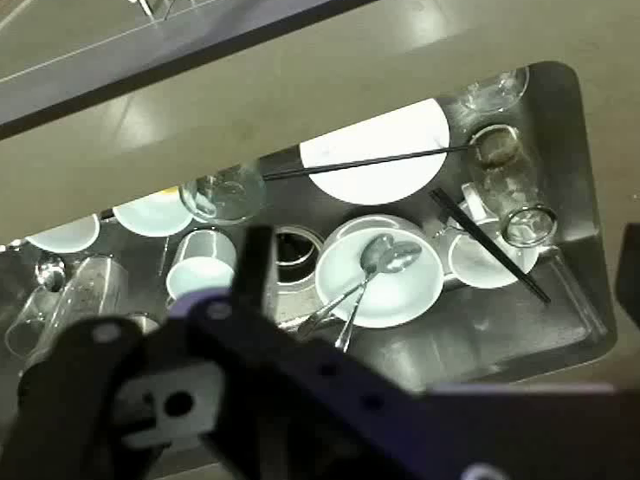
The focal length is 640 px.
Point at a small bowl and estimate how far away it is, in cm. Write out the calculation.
Position in the image: (404, 293)
Opposite edges: (314, 277), (442, 277)
Size in pixels = 442 - 314 = 128 px
Physical size ≈ 16.7 cm
Distance from the camera = focal length * physical size / size in pixels = 640 * 16.7 / 128 = 83.5 cm
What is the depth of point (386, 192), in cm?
73.0
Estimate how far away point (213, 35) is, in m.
0.543
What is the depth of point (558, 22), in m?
0.496
